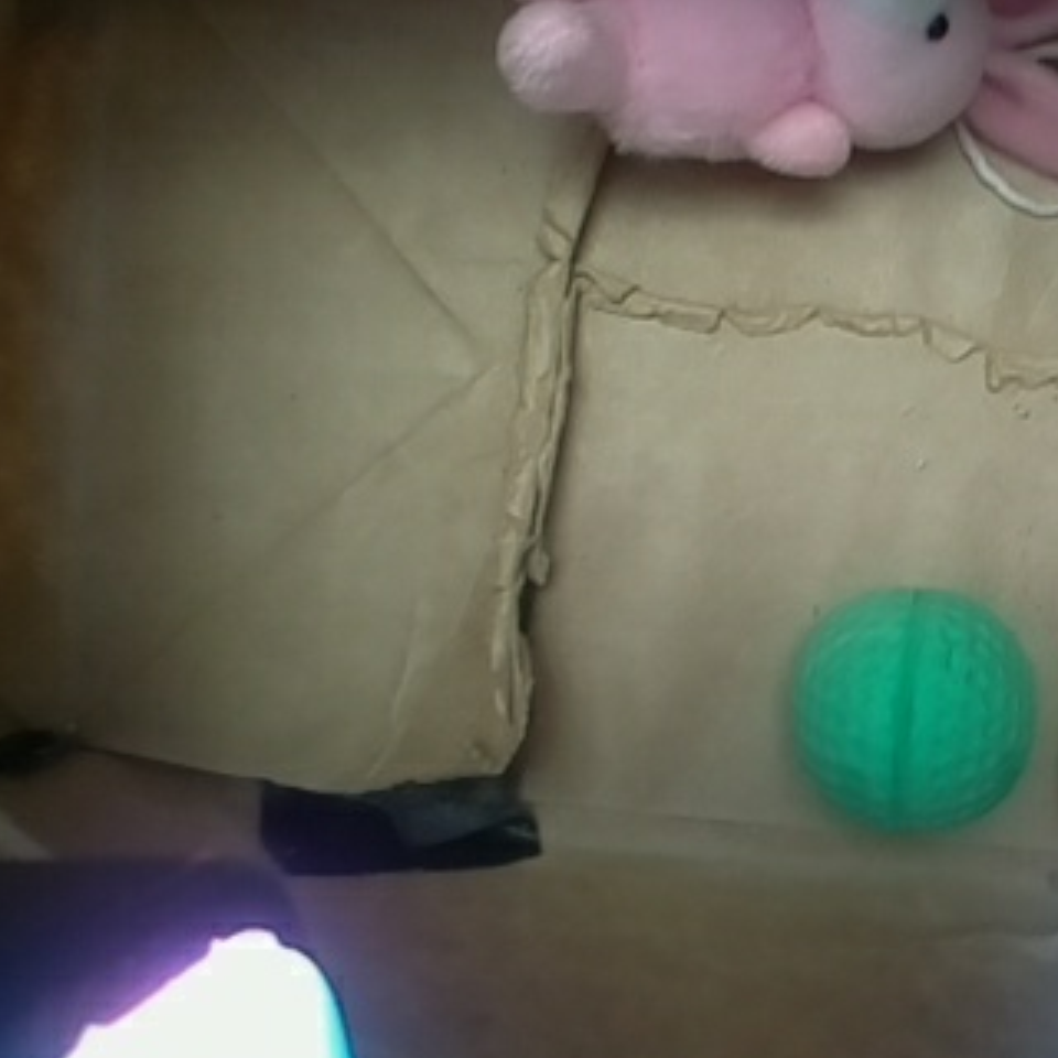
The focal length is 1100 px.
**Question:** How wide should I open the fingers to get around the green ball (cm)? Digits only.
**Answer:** 3.8

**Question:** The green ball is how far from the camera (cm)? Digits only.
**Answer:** 16.7

